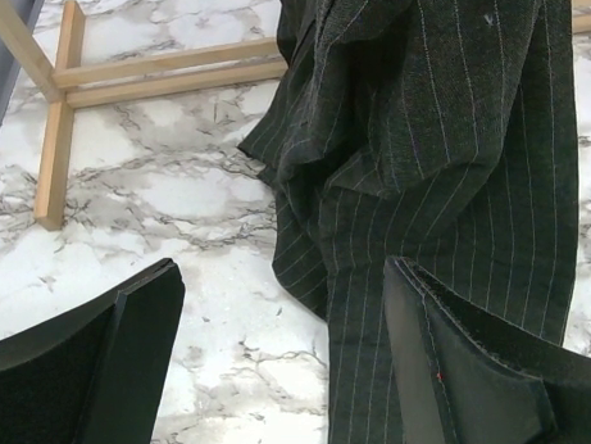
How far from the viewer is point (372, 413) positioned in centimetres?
33.1

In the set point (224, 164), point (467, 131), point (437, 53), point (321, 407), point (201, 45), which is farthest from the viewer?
point (201, 45)

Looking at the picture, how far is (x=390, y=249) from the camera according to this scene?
0.320 meters

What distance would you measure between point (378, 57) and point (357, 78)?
1.9cm

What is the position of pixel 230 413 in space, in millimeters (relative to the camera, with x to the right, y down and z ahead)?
(-45, 131, 348)

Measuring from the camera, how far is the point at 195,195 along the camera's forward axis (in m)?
0.433

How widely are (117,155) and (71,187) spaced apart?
49mm

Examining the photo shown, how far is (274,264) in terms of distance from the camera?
0.363 m

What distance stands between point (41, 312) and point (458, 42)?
37.1 centimetres

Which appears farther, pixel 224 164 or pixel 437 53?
pixel 224 164

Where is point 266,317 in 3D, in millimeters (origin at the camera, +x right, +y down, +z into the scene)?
(-22, 71, 377)

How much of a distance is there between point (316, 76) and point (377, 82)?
0.024 metres

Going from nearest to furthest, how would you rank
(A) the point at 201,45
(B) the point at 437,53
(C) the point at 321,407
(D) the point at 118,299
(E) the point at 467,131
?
(D) the point at 118,299 < (B) the point at 437,53 < (E) the point at 467,131 < (C) the point at 321,407 < (A) the point at 201,45

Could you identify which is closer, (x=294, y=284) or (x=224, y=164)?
(x=294, y=284)

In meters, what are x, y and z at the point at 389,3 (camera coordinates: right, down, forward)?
(0.027, -0.062, 0.141)

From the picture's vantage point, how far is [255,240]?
1.339ft

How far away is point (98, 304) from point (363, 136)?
0.158 metres

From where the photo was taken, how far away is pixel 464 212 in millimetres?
284

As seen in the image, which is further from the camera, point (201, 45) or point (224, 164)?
point (201, 45)

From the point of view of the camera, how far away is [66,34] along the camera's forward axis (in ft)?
1.698

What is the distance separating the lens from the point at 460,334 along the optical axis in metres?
0.087

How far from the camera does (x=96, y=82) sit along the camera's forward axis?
484 mm

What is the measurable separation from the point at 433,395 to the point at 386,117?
4.69 inches
